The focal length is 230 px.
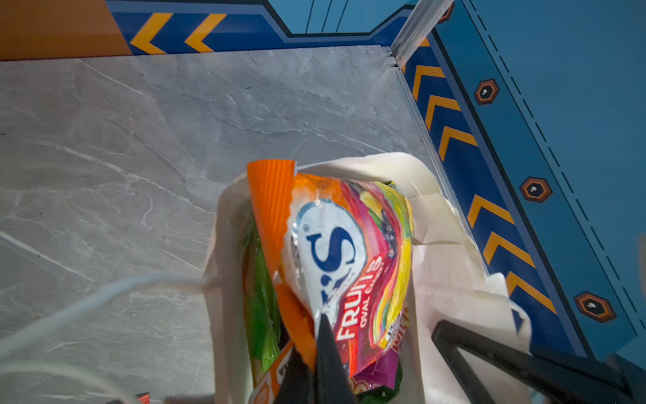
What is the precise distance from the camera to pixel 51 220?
29.4 centimetres

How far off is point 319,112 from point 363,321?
0.408 meters

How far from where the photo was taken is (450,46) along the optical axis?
493mm

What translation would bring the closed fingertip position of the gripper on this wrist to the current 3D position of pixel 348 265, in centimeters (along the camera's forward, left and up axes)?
(0.4, -1.5, 2.4)

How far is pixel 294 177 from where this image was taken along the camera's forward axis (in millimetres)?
93

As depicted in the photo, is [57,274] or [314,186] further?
[57,274]

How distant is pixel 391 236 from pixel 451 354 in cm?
9.3

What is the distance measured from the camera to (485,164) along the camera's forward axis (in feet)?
1.580

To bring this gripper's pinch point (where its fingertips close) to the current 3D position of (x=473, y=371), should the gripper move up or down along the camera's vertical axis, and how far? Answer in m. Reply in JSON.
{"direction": "down", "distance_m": 0.050}

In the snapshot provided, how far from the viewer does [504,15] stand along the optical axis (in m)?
0.400

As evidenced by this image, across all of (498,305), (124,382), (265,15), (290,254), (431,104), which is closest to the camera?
(290,254)

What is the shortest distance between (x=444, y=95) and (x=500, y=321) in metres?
0.530

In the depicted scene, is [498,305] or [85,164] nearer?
[498,305]

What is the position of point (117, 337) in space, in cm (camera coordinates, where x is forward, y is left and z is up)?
(28.0, 24.5, -16.2)

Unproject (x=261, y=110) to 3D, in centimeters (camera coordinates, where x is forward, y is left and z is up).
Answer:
(42.0, 9.8, 15.2)

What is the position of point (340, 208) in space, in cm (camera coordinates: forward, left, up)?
(10.2, -1.1, -0.4)

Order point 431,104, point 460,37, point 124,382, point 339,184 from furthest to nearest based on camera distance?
1. point 431,104
2. point 460,37
3. point 124,382
4. point 339,184

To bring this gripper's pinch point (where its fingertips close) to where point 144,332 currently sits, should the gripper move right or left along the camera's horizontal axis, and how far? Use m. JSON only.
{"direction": "left", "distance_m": 0.217}

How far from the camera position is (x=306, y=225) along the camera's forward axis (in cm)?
9.0

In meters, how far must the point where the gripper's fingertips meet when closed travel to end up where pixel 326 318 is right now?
0.011

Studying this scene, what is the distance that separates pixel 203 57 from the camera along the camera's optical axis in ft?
1.361

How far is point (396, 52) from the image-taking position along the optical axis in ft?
1.931

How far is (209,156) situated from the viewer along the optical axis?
0.371 m

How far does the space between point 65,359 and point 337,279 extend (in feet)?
1.224

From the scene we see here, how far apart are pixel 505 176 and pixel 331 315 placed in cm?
52.7

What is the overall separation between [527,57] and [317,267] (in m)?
0.529

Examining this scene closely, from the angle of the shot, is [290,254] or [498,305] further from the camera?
[498,305]
